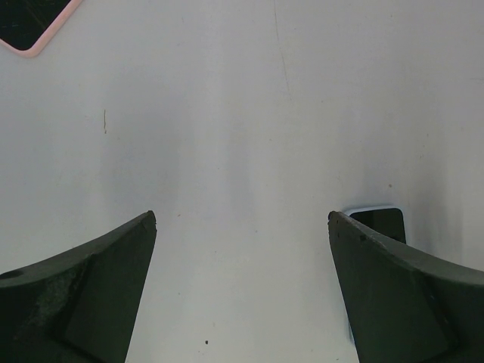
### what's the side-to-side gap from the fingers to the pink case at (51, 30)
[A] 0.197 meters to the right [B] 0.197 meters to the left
[B]

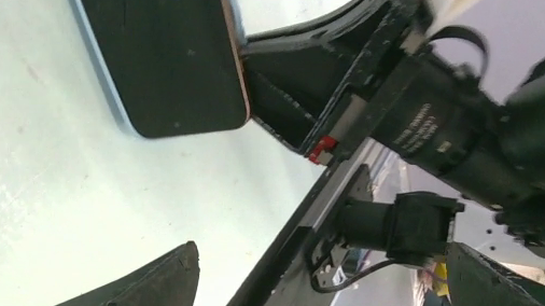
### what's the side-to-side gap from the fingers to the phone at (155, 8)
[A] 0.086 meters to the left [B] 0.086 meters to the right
[A]

